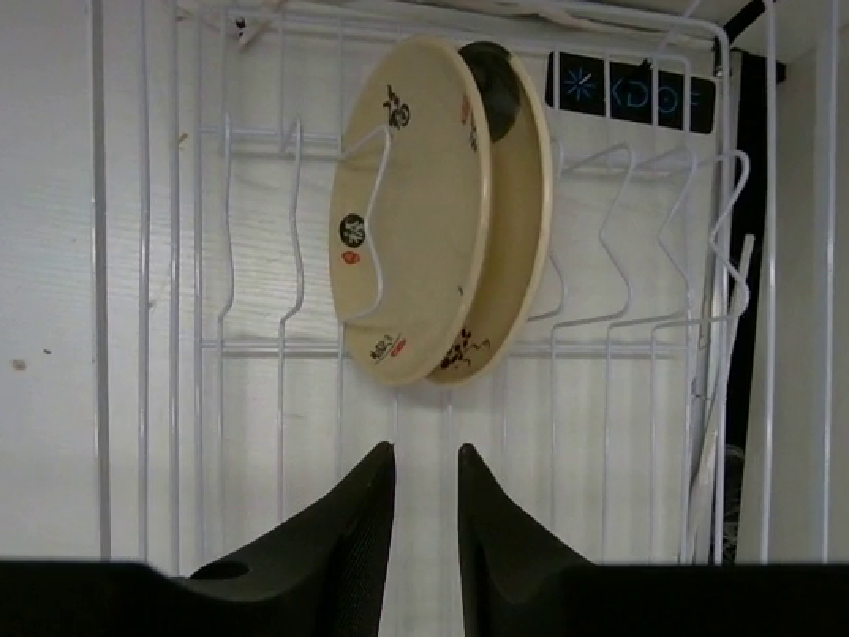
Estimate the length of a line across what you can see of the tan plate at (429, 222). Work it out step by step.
Actual size ≈ 14.4 cm
Opposite edges: (402, 384), (419, 38)
Size in pixels = √((419 - 402)² + (384 - 38)²) = 346 px
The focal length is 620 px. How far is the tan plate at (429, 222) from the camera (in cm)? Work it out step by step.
Distance from the camera = focal length · actual size / size in pixels = 620 · 14.4 / 346 = 25.8 cm
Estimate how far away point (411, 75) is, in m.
0.272
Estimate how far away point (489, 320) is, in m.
0.253
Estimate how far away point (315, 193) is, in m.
0.346
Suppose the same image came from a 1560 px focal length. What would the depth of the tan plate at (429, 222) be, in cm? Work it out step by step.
Distance from the camera = focal length · actual size / size in pixels = 1560 · 14.4 / 346 = 64.9 cm
